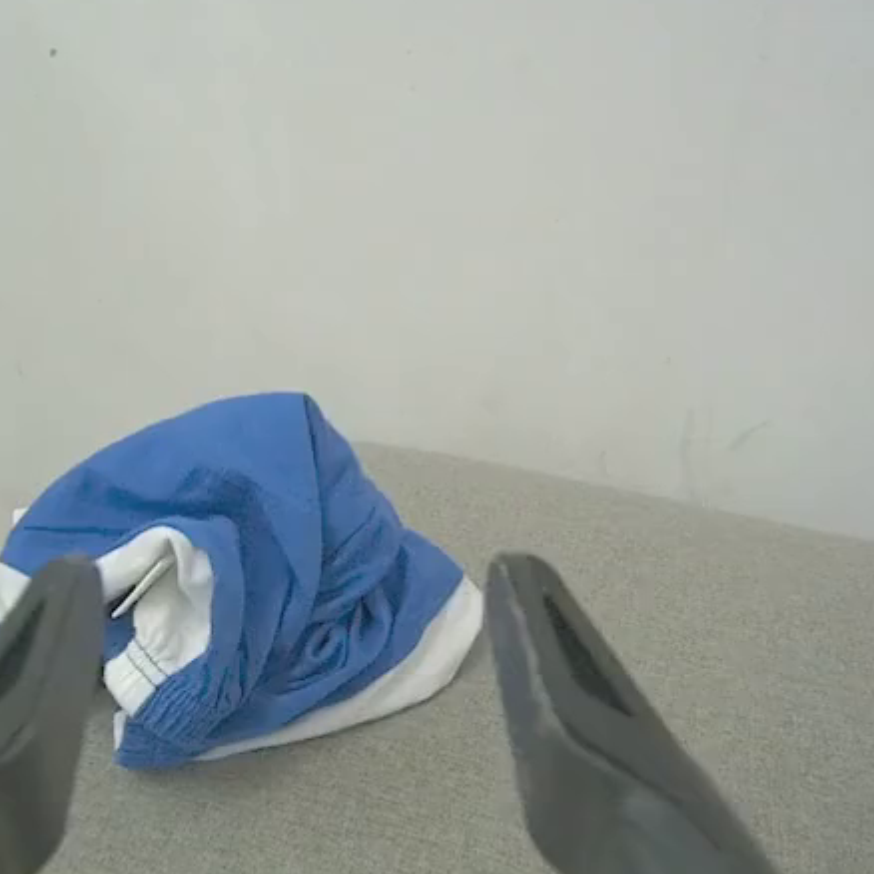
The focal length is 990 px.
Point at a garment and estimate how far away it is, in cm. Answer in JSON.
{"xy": [296, 609], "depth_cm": 34.2}
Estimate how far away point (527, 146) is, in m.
0.669
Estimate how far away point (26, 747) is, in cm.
7.8
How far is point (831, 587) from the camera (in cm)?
45.4
